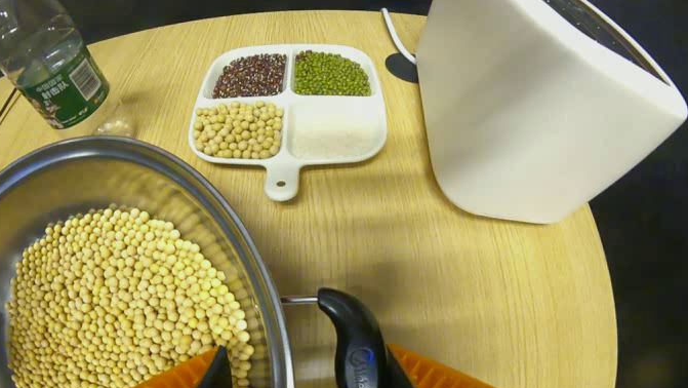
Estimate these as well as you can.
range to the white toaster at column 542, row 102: 12.4 centimetres.
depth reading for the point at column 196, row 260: 18.1 centimetres.
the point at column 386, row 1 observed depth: 39.9 centimetres.
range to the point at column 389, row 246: 20.8 centimetres.
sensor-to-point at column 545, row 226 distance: 22.8 centimetres.
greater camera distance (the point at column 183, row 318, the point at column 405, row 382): The point at column 183, row 318.
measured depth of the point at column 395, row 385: 11.2 centimetres.
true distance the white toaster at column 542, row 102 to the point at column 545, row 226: 14.6 centimetres.
